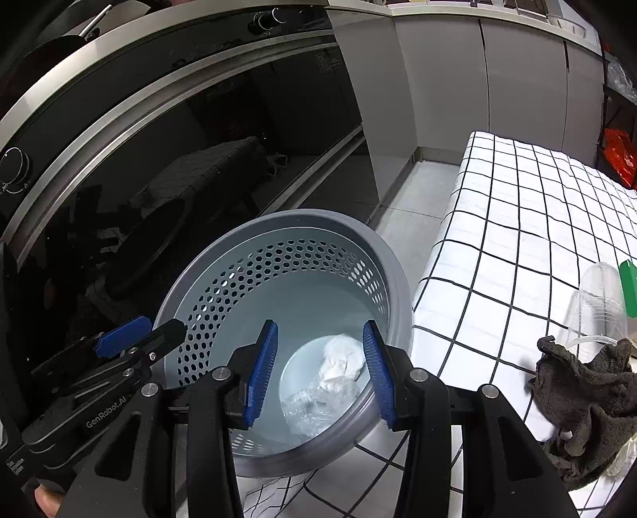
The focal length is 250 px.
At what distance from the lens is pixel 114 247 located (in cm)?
23.6

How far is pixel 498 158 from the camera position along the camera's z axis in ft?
0.872

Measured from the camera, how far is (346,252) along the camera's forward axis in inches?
10.10

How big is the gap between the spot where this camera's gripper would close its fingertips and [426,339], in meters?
0.082

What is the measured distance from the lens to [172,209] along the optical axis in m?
0.291

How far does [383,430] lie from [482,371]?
3.11 inches

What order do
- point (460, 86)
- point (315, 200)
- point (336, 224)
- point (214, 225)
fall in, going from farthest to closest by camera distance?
point (460, 86) → point (315, 200) → point (214, 225) → point (336, 224)

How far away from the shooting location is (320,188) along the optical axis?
1.757 ft

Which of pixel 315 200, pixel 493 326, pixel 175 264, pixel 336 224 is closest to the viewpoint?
pixel 493 326

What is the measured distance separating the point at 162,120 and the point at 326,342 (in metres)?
0.433

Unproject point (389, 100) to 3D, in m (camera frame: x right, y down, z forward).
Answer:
(0.243, -0.595, 0.673)

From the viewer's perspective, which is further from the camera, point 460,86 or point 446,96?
point 446,96

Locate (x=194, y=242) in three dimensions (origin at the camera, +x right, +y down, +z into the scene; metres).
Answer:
(-0.192, -0.044, 0.339)

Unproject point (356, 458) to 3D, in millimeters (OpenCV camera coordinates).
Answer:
(24, 120, 123)

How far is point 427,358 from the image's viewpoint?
0.498 feet

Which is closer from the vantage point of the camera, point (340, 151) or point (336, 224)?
point (336, 224)

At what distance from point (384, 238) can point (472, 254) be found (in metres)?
0.640

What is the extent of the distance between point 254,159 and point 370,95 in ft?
1.528

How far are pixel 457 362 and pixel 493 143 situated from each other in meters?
0.374

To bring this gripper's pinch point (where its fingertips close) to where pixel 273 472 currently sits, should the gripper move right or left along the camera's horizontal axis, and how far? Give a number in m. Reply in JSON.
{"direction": "left", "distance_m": 0.030}

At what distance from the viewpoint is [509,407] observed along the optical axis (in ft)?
0.178

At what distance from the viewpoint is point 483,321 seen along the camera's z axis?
15.3 centimetres

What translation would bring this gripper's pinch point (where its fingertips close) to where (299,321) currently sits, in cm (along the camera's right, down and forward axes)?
(-3.5, 4.5, 26.7)

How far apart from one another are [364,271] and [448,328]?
0.109m

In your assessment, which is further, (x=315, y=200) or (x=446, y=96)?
(x=446, y=96)

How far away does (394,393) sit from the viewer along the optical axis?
0.070 m

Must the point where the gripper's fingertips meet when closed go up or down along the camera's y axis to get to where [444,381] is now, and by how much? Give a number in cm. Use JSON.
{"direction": "down", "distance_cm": 3.7}
